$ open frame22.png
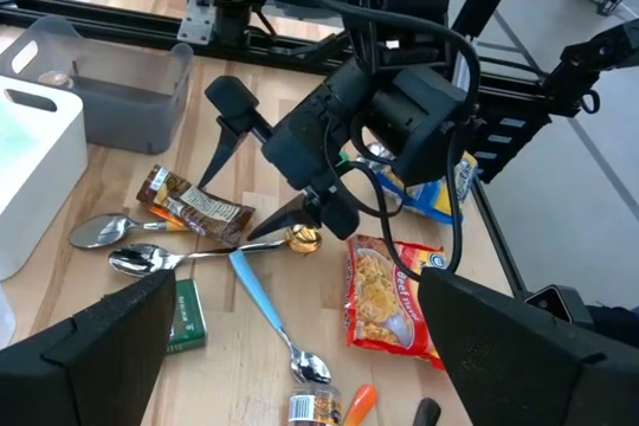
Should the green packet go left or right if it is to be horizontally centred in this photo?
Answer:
right
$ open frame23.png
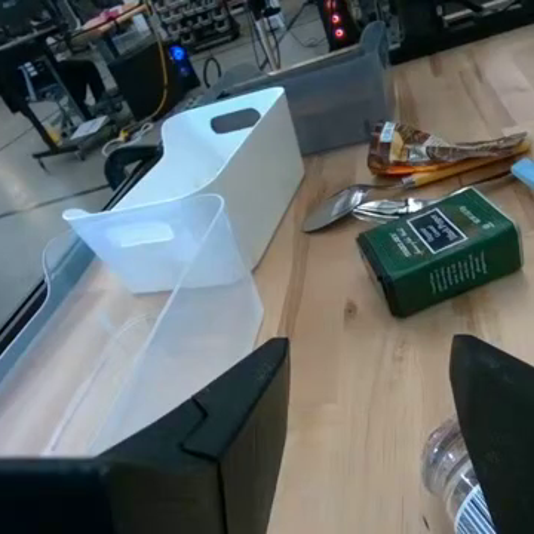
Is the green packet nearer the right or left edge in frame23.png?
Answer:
right
